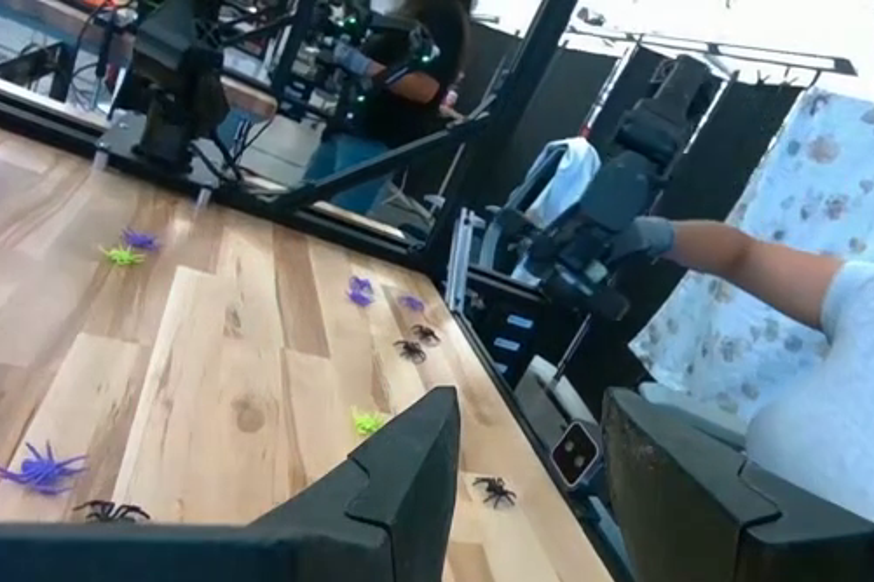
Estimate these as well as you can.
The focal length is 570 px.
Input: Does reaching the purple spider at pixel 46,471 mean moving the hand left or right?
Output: left
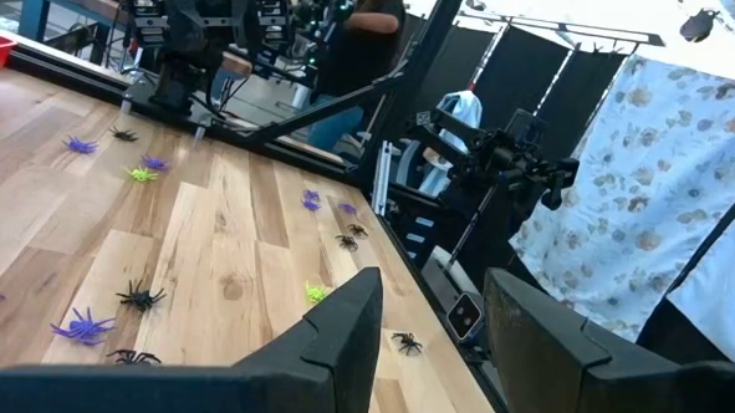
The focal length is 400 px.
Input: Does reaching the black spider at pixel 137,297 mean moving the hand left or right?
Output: left
